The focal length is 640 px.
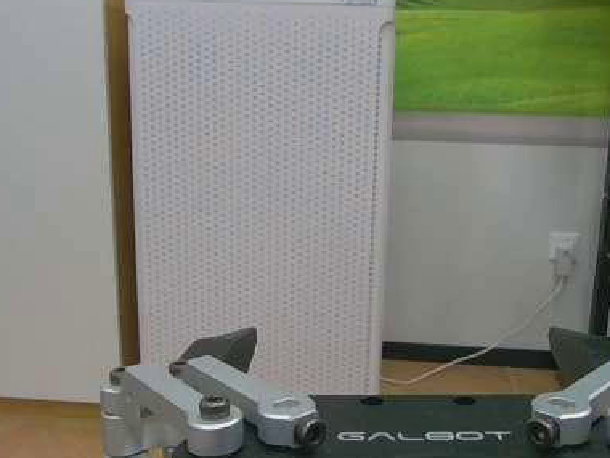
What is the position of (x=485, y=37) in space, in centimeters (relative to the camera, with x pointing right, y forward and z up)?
(49.9, 168.3, 52.8)

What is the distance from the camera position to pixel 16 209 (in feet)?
4.903

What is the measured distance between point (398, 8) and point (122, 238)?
0.930m

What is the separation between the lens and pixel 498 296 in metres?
1.866

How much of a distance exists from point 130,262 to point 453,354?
993 millimetres

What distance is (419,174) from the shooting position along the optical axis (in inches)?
71.39

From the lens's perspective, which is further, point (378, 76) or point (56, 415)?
point (56, 415)

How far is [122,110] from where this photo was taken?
1449 millimetres

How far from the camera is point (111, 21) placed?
1374mm

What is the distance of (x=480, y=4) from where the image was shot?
1.662m

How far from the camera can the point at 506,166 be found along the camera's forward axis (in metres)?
1.764

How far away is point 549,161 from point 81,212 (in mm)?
1233

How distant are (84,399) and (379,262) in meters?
0.796

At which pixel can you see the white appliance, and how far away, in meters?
(260, 187), 1.358 meters

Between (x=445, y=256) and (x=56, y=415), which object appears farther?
(x=445, y=256)

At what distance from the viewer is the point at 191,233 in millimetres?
1413

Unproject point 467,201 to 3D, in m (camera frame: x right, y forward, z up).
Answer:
(0.477, 1.810, 0.079)

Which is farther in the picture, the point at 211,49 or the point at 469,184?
the point at 469,184
